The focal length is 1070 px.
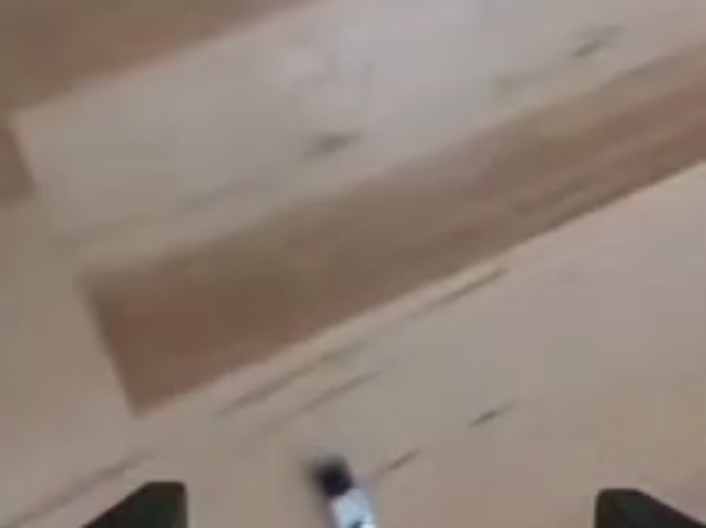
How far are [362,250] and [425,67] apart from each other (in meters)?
0.028

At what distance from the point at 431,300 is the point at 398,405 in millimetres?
17

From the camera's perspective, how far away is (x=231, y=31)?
0.149m

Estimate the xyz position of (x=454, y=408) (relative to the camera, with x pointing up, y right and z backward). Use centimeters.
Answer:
(-2.3, 1.6, -16.8)

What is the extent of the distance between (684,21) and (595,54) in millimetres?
17

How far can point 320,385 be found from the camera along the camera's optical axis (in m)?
0.159

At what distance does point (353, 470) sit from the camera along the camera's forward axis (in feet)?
0.533

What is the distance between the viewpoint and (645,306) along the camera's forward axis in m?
0.179

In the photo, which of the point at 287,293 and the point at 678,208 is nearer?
the point at 287,293

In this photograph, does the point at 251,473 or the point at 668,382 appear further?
the point at 668,382

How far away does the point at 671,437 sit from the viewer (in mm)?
185

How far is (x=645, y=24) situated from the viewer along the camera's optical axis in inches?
6.82

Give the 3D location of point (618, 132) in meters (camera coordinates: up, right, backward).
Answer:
(0.020, 0.042, -0.174)

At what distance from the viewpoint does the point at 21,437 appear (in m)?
0.143

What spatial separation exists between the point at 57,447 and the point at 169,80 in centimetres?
5.3

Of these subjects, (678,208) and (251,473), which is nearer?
(251,473)

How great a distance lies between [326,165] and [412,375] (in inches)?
1.38

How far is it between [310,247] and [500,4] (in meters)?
0.046

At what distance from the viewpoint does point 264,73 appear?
0.496ft

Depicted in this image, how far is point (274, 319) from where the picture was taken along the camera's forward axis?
15.6cm

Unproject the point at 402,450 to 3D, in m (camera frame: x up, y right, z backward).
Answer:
(-0.029, 0.008, -0.166)
